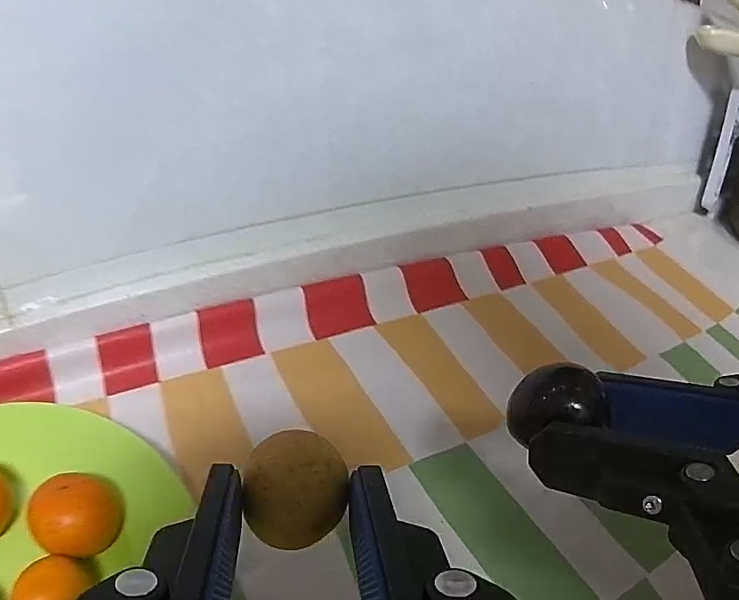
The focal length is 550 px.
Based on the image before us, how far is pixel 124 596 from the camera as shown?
68 millimetres

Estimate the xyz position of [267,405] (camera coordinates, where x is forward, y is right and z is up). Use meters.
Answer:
(0.290, -0.055, -0.057)

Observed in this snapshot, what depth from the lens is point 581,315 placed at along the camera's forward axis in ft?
1.263

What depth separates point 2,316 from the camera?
268 millimetres

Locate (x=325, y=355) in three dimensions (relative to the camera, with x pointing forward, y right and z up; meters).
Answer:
(0.328, -0.026, -0.033)

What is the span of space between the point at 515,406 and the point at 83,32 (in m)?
0.252

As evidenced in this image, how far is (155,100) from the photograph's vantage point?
0.259 meters

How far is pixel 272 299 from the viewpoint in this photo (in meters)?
0.340

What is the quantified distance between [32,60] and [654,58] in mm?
506

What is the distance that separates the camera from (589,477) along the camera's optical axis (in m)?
0.126

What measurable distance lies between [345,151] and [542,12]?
0.624ft

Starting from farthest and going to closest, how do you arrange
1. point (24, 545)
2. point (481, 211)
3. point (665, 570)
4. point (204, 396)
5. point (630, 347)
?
point (481, 211)
point (630, 347)
point (204, 396)
point (665, 570)
point (24, 545)

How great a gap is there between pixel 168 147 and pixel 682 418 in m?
0.271

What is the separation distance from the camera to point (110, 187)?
27.1 centimetres

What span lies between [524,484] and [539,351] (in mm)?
110

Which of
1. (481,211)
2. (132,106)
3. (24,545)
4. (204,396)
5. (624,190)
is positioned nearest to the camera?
(24,545)

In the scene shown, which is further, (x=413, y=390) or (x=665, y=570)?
(x=413, y=390)

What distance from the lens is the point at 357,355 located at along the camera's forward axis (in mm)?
330

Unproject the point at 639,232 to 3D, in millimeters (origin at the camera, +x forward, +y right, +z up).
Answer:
(499, 272, 71)

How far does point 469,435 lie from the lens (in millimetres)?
284

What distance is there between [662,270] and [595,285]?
93 mm

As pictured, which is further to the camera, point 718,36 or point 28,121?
point 718,36

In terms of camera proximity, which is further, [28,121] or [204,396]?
[204,396]
